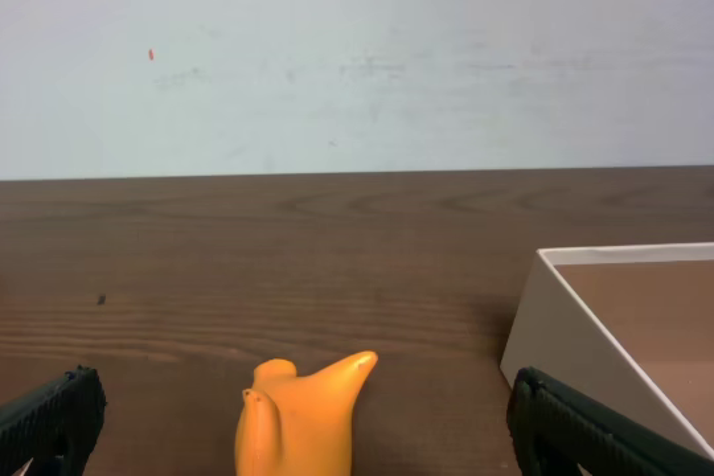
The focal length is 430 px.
[request] Before grasping the orange animal toy, what lateral and vertical alignment move is needed? Round it. Don't use digits.
[reply] Left: zero centimetres; down: nine centimetres.
[request] Camera-to-orange animal toy range? Round it. Don't use digits.
[reply] Twenty centimetres.
